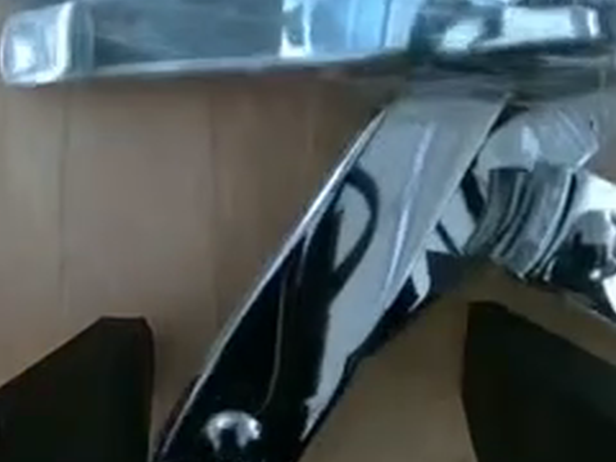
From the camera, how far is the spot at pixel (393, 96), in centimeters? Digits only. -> 9.5
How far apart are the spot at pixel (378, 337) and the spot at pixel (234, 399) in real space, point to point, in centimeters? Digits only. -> 1.6
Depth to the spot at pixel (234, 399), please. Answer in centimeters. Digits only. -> 8.9
